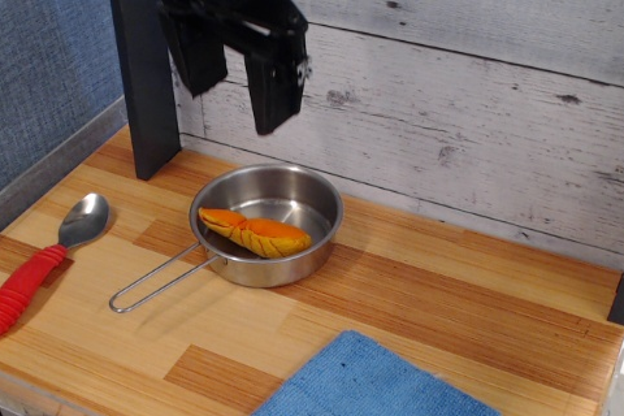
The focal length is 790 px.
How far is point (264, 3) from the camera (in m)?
0.37
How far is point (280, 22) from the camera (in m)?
0.36
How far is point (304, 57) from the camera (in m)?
0.37
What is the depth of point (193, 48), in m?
0.42
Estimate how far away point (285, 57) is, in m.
0.37
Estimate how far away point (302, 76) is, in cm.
37.3
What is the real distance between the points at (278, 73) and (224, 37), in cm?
4.0
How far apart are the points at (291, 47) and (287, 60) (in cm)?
0.8
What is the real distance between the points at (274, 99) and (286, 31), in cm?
3.9
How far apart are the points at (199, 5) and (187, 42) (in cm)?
3.9
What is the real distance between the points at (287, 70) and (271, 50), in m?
0.01
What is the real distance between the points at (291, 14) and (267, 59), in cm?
2.2
